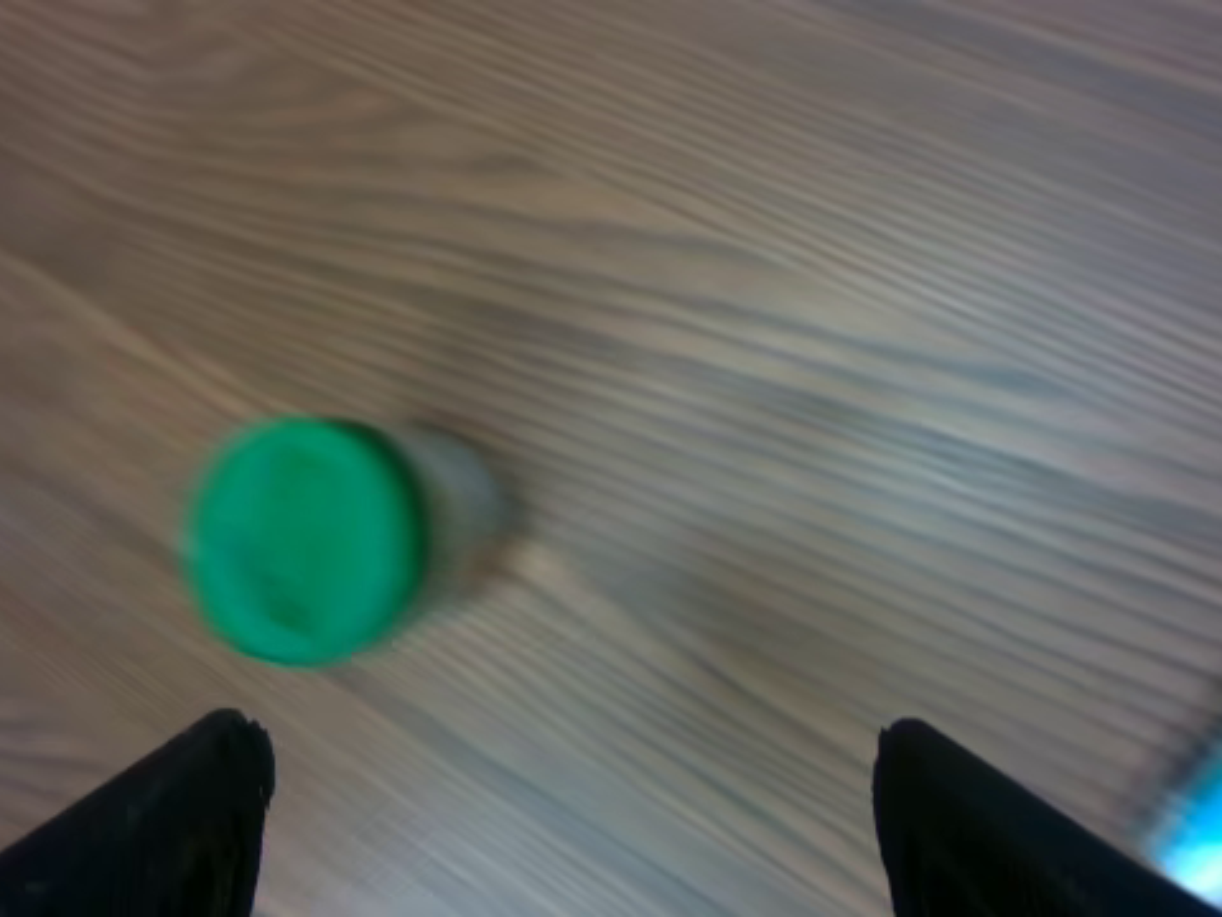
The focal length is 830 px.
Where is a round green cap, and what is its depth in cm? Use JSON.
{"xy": [304, 548], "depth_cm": 21.2}
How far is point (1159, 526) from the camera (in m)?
0.235
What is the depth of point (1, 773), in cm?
33.9
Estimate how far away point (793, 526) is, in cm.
26.2
